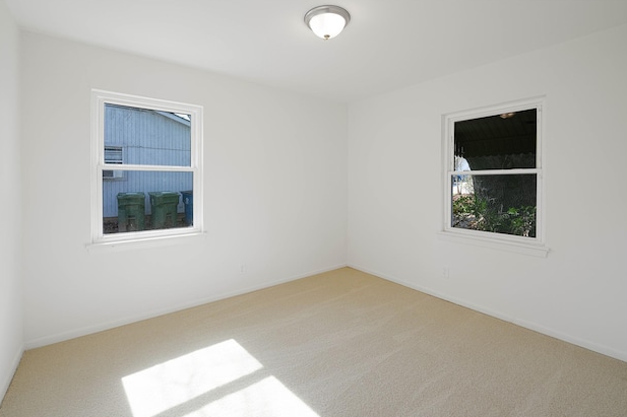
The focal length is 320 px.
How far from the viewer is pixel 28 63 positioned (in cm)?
249

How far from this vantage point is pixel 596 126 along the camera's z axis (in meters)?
2.53

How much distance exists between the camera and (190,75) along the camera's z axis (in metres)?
3.29

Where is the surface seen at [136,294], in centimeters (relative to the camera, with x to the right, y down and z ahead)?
(-170, 83, 306)

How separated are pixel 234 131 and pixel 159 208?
117 centimetres

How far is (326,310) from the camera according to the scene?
10.9 feet

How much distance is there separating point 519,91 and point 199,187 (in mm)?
3299

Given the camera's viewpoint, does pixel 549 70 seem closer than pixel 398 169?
Yes

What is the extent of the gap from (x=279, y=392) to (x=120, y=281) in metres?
1.89

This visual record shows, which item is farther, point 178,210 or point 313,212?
point 313,212

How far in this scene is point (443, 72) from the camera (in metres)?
3.42

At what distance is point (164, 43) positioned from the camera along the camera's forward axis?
272cm

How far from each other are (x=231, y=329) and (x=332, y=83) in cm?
291

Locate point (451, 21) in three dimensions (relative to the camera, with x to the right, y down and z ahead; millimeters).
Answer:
(1024, -1386, 2377)

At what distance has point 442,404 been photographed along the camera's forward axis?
1938 mm

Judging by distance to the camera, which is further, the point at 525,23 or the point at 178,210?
the point at 178,210

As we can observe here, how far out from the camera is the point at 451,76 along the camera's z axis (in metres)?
3.48

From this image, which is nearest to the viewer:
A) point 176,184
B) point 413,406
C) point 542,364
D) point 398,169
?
point 413,406

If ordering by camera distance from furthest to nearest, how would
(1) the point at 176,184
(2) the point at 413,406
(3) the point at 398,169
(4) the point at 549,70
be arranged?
(3) the point at 398,169 → (1) the point at 176,184 → (4) the point at 549,70 → (2) the point at 413,406

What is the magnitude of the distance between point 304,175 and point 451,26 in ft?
7.95

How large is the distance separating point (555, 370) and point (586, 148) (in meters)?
1.74

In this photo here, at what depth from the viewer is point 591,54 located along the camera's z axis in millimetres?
2548

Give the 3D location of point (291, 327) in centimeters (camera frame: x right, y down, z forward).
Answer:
(-21, 111, 296)
